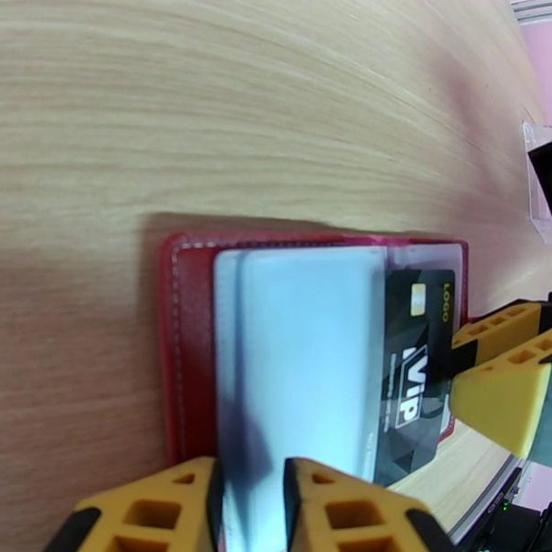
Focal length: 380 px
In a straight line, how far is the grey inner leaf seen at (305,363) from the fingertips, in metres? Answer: 0.032 m, roughly.
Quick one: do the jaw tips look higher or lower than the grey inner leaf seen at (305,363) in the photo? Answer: The jaw tips are lower in the photo.
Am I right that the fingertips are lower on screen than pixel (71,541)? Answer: No.
